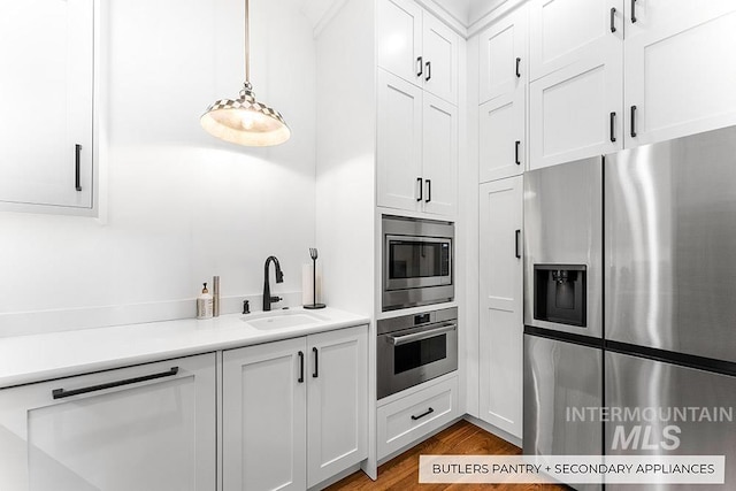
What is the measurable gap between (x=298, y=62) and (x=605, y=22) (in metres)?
1.90

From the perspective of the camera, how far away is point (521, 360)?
2029 millimetres

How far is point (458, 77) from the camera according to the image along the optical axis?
238cm

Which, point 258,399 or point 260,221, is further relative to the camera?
point 260,221

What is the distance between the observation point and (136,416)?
1.20m

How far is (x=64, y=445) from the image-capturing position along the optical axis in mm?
1077

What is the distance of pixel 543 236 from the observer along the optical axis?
1821mm

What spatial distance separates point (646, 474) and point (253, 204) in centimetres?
250

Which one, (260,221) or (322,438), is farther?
(260,221)

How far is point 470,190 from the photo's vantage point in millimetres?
2396

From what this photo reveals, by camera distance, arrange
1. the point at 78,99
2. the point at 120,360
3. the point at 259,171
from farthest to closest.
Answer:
the point at 259,171, the point at 78,99, the point at 120,360

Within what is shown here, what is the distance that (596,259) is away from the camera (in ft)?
5.25

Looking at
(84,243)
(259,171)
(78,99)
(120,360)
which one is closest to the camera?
(120,360)

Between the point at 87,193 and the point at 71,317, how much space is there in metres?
0.66

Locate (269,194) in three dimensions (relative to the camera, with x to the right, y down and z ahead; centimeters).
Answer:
(-68, -35, 219)

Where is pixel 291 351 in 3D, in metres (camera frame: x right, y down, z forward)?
(-0.38, 0.52, 1.57)

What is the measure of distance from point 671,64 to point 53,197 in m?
2.77

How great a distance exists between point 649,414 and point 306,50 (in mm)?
2973

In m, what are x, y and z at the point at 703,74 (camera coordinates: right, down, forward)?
(1.47, -0.75, 1.40)

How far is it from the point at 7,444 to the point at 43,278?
816 millimetres

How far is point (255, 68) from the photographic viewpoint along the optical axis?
2145 millimetres

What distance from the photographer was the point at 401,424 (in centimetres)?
202

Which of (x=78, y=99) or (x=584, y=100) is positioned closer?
(x=78, y=99)
